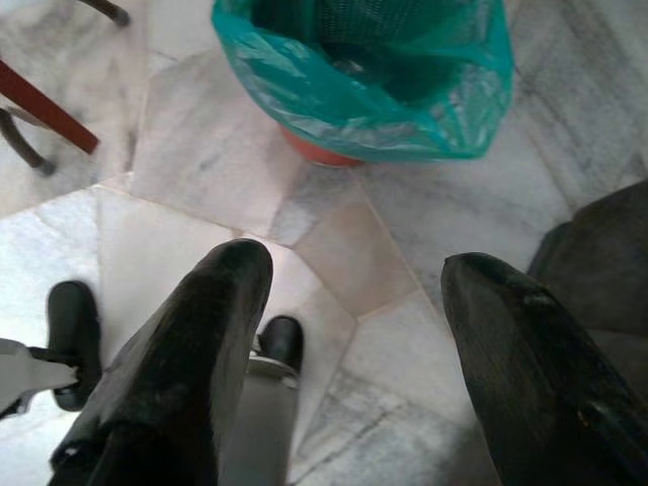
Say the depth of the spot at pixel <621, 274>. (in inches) 16.9 inches or so.
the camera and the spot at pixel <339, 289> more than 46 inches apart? No.
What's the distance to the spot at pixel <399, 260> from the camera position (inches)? It's about 25.7 inches away.
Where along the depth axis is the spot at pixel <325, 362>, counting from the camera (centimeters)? About 63.8 centimeters.
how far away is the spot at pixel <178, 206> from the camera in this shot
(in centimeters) Roughly 65.0 centimeters from the viewpoint.
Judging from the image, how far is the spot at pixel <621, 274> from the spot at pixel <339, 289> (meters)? It comes to 0.367 meters.
